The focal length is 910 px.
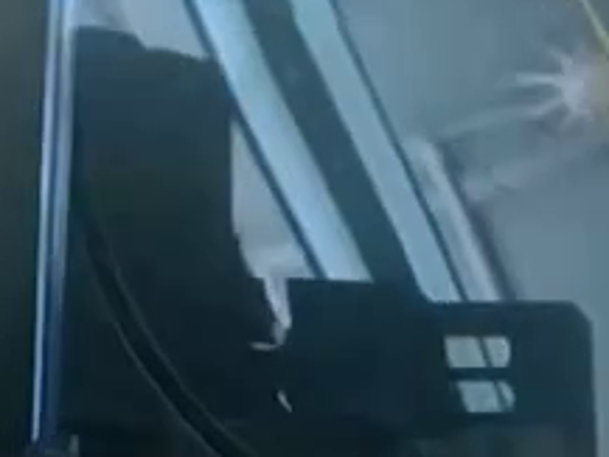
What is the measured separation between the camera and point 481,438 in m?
0.113

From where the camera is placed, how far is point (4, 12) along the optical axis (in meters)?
0.098

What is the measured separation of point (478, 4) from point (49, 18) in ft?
0.164

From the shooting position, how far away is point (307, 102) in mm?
110

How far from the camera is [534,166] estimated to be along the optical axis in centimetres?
11.6

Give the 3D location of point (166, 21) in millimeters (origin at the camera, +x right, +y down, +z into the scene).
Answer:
(-16, -24, 107)

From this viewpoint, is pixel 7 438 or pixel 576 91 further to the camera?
pixel 576 91

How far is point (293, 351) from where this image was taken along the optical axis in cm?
10.9

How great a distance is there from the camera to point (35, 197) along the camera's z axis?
10.1 cm

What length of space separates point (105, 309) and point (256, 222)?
0.067 feet

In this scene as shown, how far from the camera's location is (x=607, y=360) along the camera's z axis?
117mm

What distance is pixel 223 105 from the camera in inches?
4.26

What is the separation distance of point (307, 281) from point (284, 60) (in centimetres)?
2.6

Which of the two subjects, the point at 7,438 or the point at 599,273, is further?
the point at 599,273

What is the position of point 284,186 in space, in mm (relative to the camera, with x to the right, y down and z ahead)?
(-3, -5, 110)

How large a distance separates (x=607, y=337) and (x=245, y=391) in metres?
0.044

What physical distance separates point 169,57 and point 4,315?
35 mm

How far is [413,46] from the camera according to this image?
0.113 m

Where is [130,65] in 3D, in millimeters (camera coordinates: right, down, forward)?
(-20, -19, 106)
